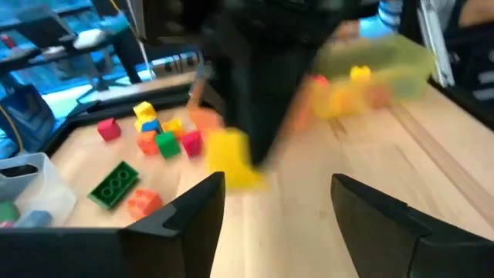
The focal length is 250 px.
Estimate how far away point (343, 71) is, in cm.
48.9
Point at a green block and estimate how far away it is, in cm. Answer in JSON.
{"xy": [112, 188], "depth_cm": 35.3}
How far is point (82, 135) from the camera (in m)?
0.53
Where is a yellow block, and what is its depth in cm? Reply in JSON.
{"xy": [172, 126], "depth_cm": 44.1}
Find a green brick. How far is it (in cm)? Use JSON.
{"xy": [9, 211], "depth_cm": 35.7}
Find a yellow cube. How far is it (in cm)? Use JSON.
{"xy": [144, 111], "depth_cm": 50.4}
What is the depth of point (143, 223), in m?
0.06
